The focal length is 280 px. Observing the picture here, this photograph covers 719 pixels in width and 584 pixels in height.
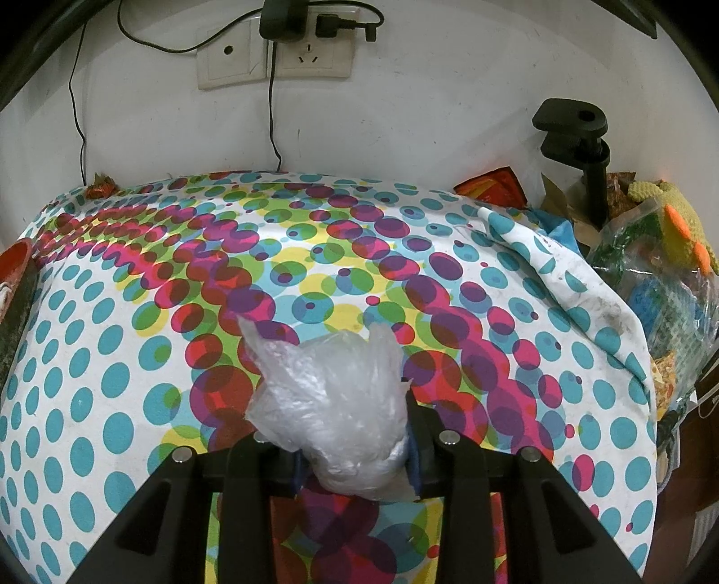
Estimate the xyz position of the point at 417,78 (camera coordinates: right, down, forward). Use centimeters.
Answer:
(6.2, -22.9, 19.7)

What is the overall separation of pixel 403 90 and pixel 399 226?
0.150 m

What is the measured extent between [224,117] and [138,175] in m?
0.174

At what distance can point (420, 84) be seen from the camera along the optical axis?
20.1 cm

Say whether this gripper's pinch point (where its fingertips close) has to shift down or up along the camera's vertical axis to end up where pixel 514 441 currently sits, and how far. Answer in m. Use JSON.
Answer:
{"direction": "down", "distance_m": 0.032}

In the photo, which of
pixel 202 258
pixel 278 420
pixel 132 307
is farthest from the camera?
pixel 202 258

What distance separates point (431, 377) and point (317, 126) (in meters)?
0.267

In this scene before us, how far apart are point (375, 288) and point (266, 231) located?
0.342ft

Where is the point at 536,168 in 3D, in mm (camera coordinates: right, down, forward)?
(220, -171, 247)

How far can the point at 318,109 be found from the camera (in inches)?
9.08

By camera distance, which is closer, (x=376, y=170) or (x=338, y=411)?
(x=338, y=411)

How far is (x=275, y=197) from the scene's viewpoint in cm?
24.7

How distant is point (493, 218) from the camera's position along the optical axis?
0.205 meters

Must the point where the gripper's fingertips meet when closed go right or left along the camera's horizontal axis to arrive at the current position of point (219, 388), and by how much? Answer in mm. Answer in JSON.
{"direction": "left", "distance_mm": 70}

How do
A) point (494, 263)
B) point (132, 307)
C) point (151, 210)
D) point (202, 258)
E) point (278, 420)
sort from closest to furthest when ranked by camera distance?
point (278, 420) → point (132, 307) → point (202, 258) → point (494, 263) → point (151, 210)

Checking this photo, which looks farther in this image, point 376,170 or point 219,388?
point 376,170

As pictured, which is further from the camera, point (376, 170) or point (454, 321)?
point (376, 170)

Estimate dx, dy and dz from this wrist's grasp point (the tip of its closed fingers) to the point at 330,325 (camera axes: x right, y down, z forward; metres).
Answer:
(-0.014, -0.028, 0.026)

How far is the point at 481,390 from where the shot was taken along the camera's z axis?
134mm

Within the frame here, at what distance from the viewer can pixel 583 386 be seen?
13.6cm

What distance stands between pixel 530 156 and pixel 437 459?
0.334 meters

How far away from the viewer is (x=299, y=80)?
20.3cm

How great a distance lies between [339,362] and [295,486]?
0.126 ft

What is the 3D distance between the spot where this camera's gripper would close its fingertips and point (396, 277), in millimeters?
85

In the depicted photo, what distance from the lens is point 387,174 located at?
0.285 metres

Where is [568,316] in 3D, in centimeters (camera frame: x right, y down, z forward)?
(17.5, 0.5, 17.7)

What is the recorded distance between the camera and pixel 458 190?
0.287 metres
